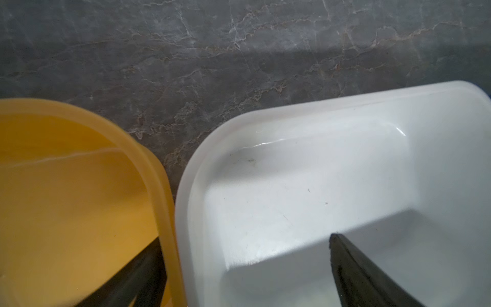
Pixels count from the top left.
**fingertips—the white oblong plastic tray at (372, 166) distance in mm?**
160

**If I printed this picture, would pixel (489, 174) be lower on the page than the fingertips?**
no

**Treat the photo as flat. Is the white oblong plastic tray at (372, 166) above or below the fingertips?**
above

